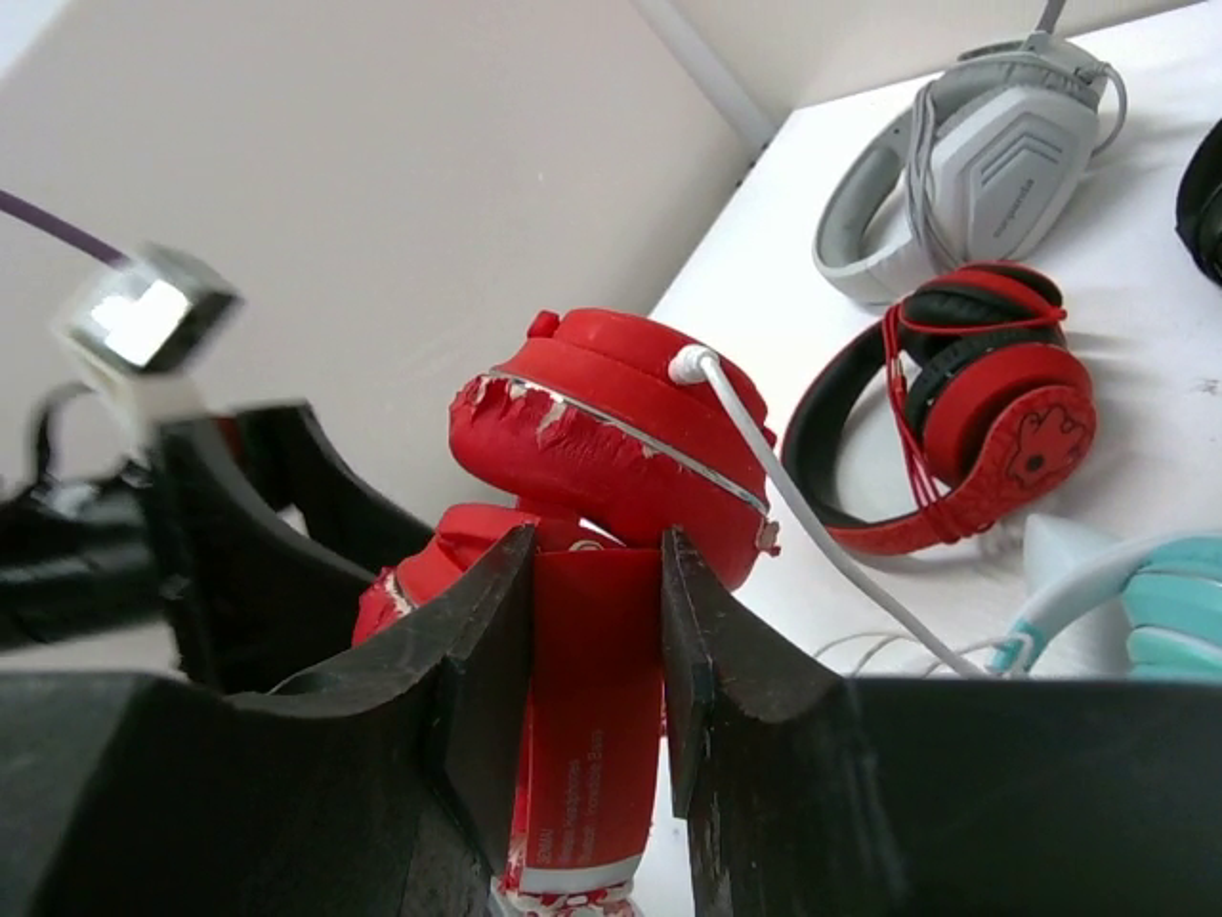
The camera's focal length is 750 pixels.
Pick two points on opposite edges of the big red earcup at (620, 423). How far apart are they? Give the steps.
True size ≈ 6.5 cm
Opposite edges: (495, 369), (763, 486)
Apparent size = √((763 − 495)² + (486 − 369)²) = 292 px
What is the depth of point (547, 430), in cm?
15.3
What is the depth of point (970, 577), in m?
0.393
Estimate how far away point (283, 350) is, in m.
0.706
